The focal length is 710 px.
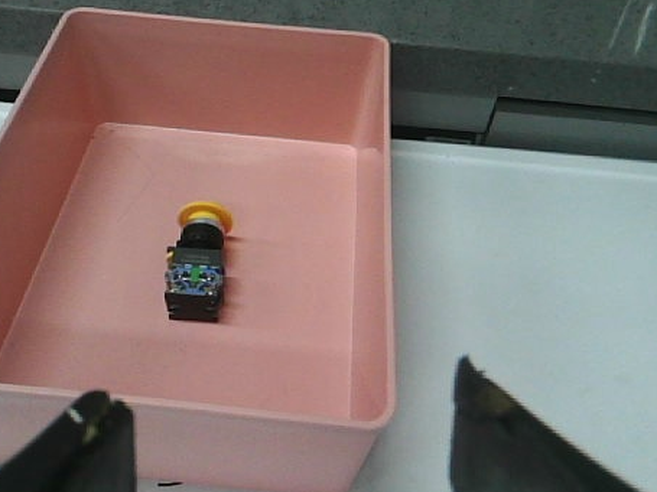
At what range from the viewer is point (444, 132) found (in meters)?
0.606

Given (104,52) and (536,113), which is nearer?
(104,52)

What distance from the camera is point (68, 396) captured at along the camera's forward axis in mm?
306

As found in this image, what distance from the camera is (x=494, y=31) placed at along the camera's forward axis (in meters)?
0.554

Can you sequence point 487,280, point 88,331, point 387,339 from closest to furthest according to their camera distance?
point 387,339, point 88,331, point 487,280

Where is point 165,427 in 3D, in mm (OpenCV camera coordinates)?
(-76, 85, 327)

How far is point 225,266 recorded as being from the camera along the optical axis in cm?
48.9

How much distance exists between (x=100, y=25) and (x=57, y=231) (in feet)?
0.506

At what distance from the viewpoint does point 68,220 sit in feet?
1.644

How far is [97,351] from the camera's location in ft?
1.421

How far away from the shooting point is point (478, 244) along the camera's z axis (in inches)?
20.93

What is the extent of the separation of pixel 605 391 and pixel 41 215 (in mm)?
384

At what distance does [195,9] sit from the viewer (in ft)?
1.766

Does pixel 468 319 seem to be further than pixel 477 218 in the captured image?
No

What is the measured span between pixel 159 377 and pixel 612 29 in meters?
0.429

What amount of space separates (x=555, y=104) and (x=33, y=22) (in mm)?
407

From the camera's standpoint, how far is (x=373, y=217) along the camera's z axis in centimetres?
44.2

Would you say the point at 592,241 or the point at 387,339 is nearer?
the point at 387,339

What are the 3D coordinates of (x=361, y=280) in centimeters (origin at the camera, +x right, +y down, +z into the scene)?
(2.1, 2.2, 45.5)

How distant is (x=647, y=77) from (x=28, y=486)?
55.9cm

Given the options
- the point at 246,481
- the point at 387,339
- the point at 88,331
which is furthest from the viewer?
the point at 88,331

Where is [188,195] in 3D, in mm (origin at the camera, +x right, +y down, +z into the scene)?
(-106, -38, 530)

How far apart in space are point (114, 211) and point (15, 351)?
0.427ft
